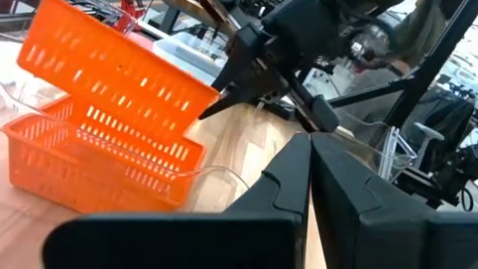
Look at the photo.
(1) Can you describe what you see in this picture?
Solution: A black robot gripper holds a tilted orange plastic basket above another one on a wooden tabletop, with my own black gripper in the foreground and a cluttered workspace behind.
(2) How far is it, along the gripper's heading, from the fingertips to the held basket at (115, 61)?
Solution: 15.7 cm
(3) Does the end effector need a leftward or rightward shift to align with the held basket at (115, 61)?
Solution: Left
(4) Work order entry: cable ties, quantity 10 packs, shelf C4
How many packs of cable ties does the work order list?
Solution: 10 packs
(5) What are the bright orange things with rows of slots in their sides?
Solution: They look like plastic baskets.
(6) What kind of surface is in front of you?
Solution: A light wooden tabletop
